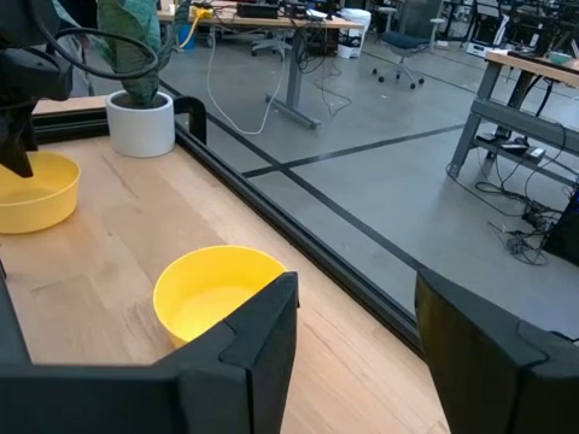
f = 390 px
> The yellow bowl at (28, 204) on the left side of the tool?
Yes
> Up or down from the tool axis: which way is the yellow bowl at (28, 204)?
Down
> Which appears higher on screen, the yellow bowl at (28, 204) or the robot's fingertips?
The yellow bowl at (28, 204)
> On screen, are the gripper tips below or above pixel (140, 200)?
Below
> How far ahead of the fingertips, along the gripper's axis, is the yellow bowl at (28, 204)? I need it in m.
0.284 m
